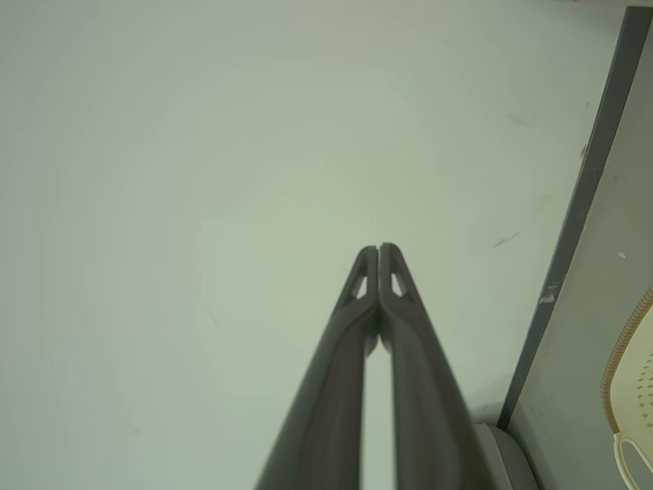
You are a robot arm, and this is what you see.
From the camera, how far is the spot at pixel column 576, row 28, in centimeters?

Roughly 43.8 cm

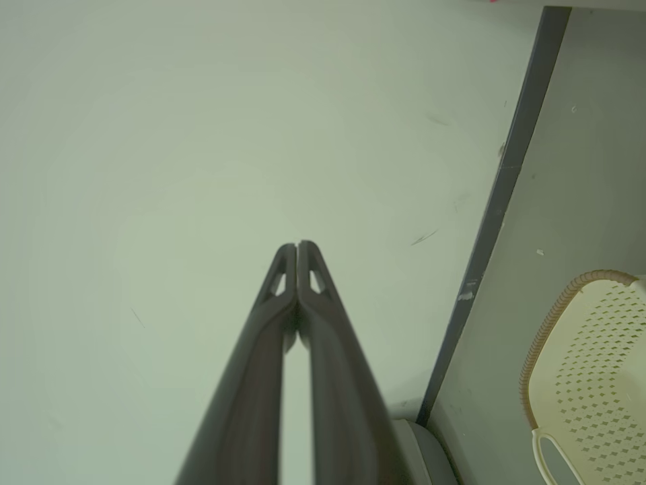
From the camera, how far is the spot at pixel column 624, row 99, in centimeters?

Roughly 44.5 cm

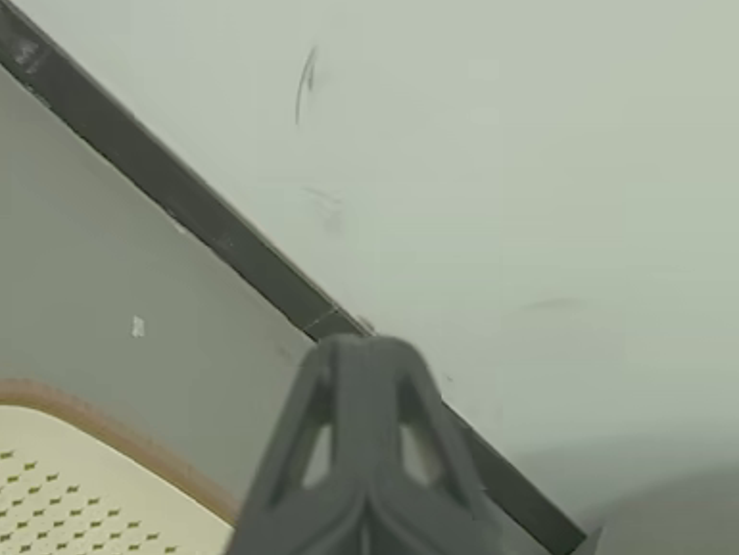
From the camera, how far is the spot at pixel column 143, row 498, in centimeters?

Roughly 47.0 cm

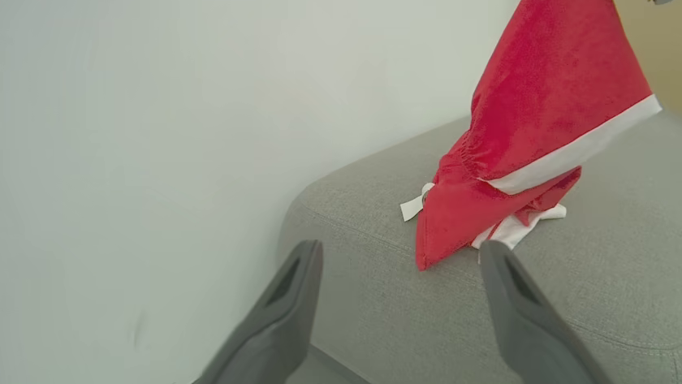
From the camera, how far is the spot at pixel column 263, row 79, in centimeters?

Roughly 56.7 cm

